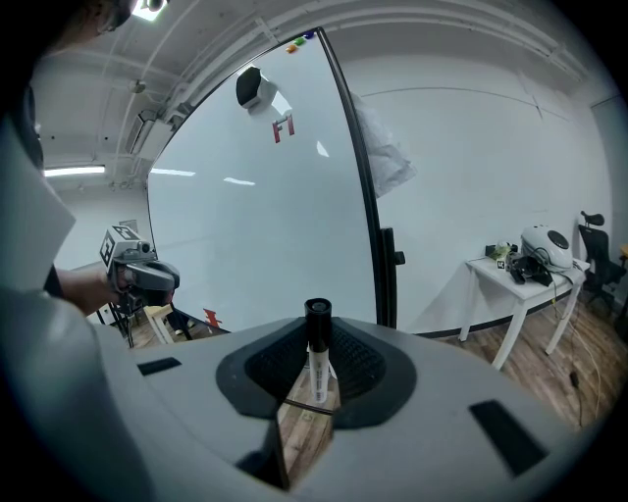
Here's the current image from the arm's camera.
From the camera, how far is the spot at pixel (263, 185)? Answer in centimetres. 30.7 cm
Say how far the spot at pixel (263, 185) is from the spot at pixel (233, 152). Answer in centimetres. 14.8 cm
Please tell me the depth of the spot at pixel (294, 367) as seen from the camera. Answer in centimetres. 8.2 cm
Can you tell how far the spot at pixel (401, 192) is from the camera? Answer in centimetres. 46.7 cm
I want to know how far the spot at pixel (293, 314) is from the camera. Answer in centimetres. 35.6 cm
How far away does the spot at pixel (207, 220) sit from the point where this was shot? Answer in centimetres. 39.8 cm
